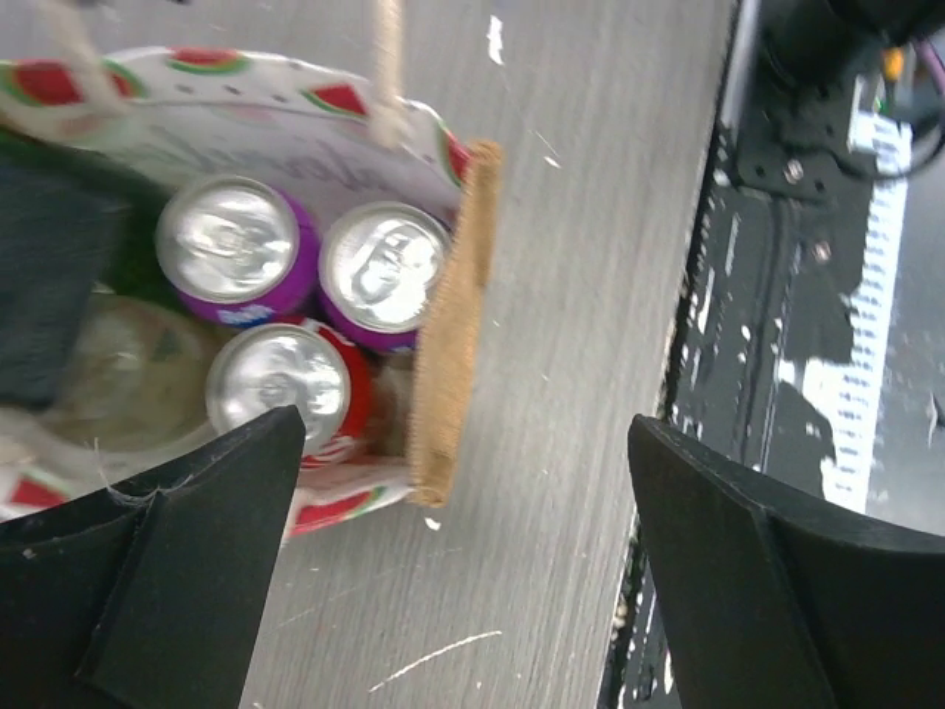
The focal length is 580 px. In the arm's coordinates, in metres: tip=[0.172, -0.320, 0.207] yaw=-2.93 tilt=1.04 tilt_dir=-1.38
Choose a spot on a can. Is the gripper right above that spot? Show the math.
Can: at (238, 242)
Going straight down, the gripper lands at: (454, 438)
Error right in the picture ≈ -0.089 m
Error up in the picture ≈ 0.074 m
Picture right, in the arm's axes = (cos(yaw), sin(yaw)) = (cos(-2.93), sin(-2.93)) = (-0.978, -0.210)
Picture up, in the arm's axes = (-sin(yaw), cos(yaw)) = (0.210, -0.978)
Move = error right · picture right + error up · picture up = -0.089 · (-0.978, -0.210) + 0.074 · (0.210, -0.978) = (0.103, -0.054) m
Target = tip + move = (0.172, -0.320) + (0.103, -0.054) = (0.275, -0.374) m
Length of the move = √(0.103² + (-0.054)²) = 0.116 m
Lined up (within 0.02 m)? 0.116 ≥ 0.02, so no
